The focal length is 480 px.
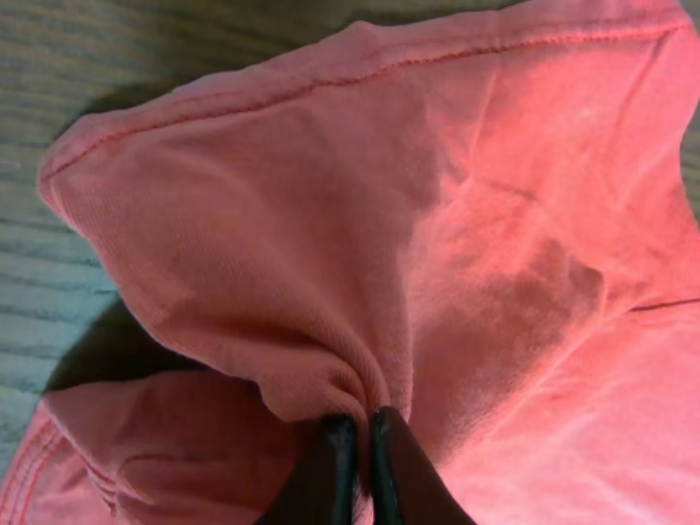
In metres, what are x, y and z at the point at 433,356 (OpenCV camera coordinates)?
(0.030, 0.033, 0.168)

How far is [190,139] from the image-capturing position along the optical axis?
0.131 m

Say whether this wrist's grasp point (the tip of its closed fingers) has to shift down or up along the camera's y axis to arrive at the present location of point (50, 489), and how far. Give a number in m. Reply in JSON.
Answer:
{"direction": "down", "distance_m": 0.038}

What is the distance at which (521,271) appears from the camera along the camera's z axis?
0.167 meters

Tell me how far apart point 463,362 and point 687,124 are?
124 millimetres

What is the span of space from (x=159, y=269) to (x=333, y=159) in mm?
58

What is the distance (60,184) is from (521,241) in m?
0.143

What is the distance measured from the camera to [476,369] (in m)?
0.170

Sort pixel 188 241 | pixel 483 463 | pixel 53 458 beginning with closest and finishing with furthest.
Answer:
pixel 188 241 < pixel 53 458 < pixel 483 463

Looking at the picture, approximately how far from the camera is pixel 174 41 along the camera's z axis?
13.1cm

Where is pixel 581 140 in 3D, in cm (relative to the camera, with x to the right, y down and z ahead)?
(7.8, -4.1, 15.8)

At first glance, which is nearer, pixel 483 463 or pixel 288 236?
pixel 288 236

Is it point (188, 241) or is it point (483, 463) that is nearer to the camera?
point (188, 241)

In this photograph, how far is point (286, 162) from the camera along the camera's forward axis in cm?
13.8

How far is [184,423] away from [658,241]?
18.1 cm

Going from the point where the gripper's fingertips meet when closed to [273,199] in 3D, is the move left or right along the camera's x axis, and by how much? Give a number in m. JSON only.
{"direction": "left", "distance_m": 0.024}

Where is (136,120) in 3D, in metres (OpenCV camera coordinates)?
(-0.057, -0.038, 0.128)

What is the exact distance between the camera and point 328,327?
0.124m

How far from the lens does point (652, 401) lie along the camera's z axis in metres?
0.208

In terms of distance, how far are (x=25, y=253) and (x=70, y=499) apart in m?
0.079

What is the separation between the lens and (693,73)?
0.523ft

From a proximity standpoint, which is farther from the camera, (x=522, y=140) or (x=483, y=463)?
(x=483, y=463)

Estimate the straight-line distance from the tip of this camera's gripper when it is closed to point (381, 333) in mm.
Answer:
49

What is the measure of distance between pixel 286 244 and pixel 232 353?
0.111ft

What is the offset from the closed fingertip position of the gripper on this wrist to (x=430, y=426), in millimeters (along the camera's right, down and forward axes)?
(28, 26, 78)

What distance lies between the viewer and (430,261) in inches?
6.19

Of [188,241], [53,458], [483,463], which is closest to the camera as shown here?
[188,241]
